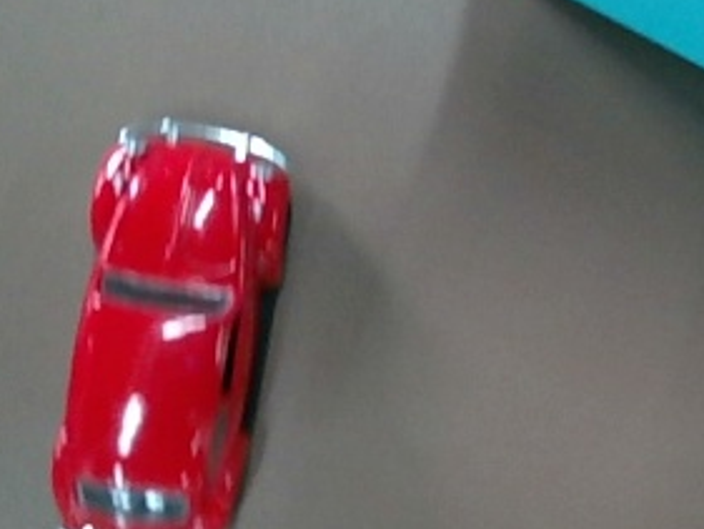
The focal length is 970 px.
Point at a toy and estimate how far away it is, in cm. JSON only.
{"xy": [174, 384], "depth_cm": 22.5}
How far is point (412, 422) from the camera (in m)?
0.26
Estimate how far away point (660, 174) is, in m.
0.26
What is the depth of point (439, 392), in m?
0.26
